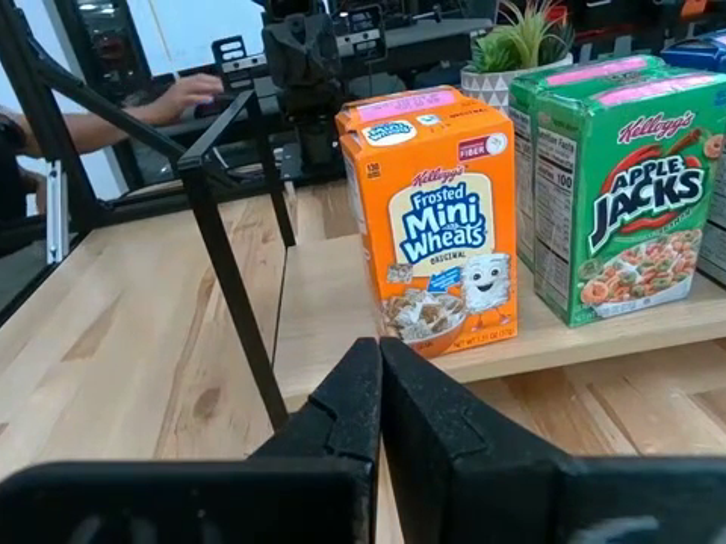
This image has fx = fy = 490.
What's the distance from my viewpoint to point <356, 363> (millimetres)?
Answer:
Relative to the camera, point <356, 363> sits at a depth of 90 millimetres.
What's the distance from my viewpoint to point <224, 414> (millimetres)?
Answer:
Relative to the camera, point <224, 414> sits at a depth of 326 millimetres.
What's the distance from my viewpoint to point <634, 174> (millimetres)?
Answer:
Relative to the camera, point <634, 174> sits at a depth of 239 millimetres.
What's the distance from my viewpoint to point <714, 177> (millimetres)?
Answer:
Relative to the camera, point <714, 177> sits at a depth of 246 millimetres.
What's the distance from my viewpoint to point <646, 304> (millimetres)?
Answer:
Relative to the camera, point <646, 304> sits at a depth of 280 millimetres.
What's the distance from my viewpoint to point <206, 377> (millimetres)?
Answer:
Relative to the camera, point <206, 377> sits at a depth of 365 millimetres.
